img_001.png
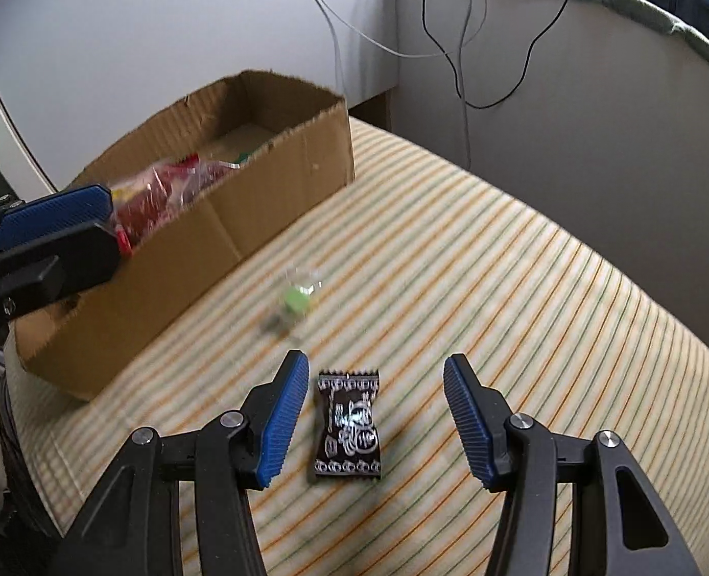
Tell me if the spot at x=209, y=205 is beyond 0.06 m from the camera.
yes
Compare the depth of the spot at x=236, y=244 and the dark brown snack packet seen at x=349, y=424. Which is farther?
Given the spot at x=236, y=244 and the dark brown snack packet seen at x=349, y=424, the farther one from the lens is the spot at x=236, y=244.
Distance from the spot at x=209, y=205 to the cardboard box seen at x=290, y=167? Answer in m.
Going straight from the cardboard box seen at x=290, y=167 to the spot at x=209, y=205 covers 0.050 m.
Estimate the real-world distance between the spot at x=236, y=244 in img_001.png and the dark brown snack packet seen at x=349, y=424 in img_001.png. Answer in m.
The dark brown snack packet seen at x=349, y=424 in img_001.png lies at a distance from the spot at x=236, y=244 in img_001.png of about 0.115 m.
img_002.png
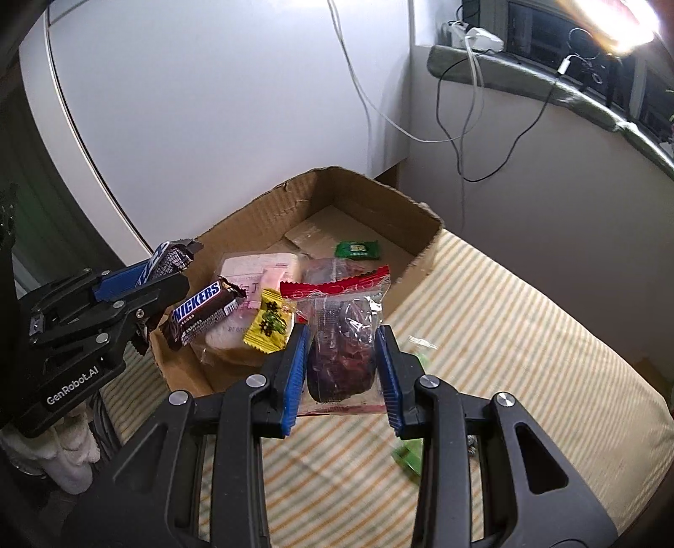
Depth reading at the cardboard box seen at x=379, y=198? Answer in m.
The camera is separated from the cardboard box seen at x=379, y=198 by 0.266 m.
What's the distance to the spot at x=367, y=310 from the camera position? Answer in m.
The spot at x=367, y=310 has a depth from the camera of 0.111 m.
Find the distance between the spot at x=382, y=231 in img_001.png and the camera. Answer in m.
From the lens, the spot at x=382, y=231 in img_001.png is about 0.189 m away.
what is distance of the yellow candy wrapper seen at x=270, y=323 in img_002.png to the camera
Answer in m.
The yellow candy wrapper seen at x=270, y=323 in img_002.png appears at a camera distance of 0.177 m.
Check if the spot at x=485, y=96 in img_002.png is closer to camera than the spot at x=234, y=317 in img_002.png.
no
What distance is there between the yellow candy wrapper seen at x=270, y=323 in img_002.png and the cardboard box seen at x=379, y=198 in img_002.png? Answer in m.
Measured in 3D, the distance from the yellow candy wrapper seen at x=270, y=323 in img_002.png to the cardboard box seen at x=379, y=198 in img_002.png is 0.170 m.
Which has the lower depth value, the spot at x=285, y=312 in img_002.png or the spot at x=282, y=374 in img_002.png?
In the depth comparison of the spot at x=285, y=312 in img_002.png and the spot at x=282, y=374 in img_002.png, the closer one is the spot at x=282, y=374 in img_002.png.
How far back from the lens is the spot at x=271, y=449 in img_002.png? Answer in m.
The spot at x=271, y=449 in img_002.png lies at roughly 0.166 m from the camera.
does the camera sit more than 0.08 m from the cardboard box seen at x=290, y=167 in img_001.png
yes
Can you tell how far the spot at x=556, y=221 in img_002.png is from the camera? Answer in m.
The spot at x=556, y=221 in img_002.png sits 0.416 m from the camera.
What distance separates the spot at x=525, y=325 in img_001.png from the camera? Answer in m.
The camera sees the spot at x=525, y=325 in img_001.png at a depth of 0.148 m.
